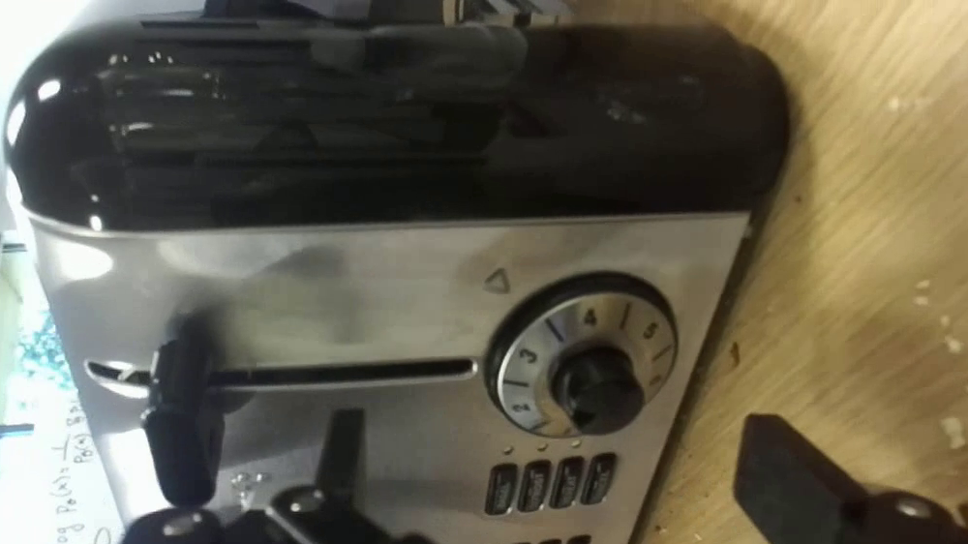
(1) To drag the knob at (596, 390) away from the toaster, should I pull it rightward in the picture?
[A] no [B] yes
Solution: B
(2) Which way would you flick the knob, left or right from the camera's view, to widen its gap to the toaster?
[A] left [B] right
Solution: B
